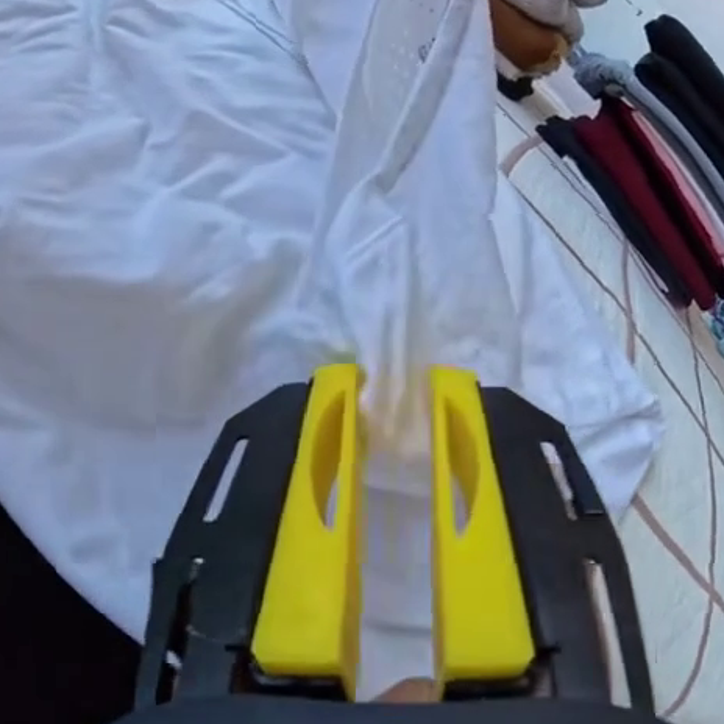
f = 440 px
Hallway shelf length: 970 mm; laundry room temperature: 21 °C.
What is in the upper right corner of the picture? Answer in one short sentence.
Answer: It is a row of folded cloth items in black, dark red, pink and grey.
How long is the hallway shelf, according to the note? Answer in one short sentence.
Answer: The hallway shelf is 970 mm long.
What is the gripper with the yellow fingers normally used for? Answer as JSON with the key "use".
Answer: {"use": "grasping and holding objects"}
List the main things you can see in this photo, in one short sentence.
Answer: There is a black and yellow gripper, a white garment, a row of folded dark, red, pink and grey fabrics, and a pale surface with brown lines.
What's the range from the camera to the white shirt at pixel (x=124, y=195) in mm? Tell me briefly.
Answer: 151 mm from the camera.
